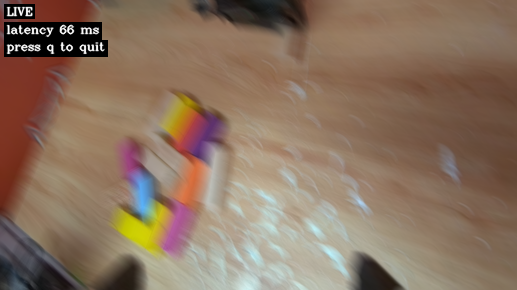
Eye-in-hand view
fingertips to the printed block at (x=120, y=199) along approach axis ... 24.5 centimeters
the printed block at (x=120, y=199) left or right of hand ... left
